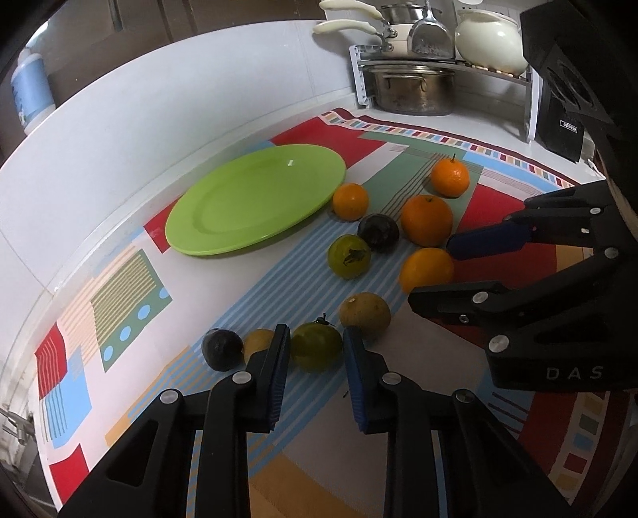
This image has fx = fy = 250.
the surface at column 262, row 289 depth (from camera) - 0.179 m.
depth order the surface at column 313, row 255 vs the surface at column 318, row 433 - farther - The surface at column 313, row 255.
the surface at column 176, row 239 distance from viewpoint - 0.222 m.
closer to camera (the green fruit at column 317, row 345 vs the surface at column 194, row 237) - The green fruit at column 317, row 345.
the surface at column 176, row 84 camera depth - 0.227 m.
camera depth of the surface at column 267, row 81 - 0.328 m.
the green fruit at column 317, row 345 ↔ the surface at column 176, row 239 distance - 0.191 m.
